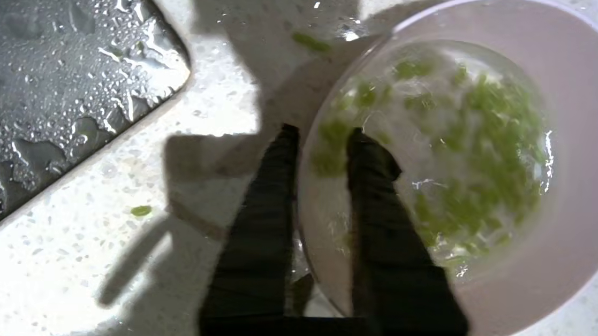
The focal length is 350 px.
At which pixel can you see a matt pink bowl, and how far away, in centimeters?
[584,134], 15.9 centimeters

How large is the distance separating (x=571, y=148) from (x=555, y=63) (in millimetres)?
43

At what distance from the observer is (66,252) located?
6.29 inches

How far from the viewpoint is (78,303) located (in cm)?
16.6

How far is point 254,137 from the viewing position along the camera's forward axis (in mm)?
166

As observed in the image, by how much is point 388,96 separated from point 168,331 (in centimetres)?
16.1

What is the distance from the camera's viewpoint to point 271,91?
0.162 metres

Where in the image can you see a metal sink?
(37,79)

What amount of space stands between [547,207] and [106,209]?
0.207m

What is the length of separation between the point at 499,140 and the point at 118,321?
0.205 m

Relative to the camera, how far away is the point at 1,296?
158 millimetres

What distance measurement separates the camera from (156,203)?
0.536 ft

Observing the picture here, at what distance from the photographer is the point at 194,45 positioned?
0.497 feet

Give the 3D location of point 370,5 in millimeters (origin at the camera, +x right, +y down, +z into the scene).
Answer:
(33, -75, 163)

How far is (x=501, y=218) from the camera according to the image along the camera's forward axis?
0.167 meters

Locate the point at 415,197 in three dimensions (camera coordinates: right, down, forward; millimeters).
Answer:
(54, 13, 164)
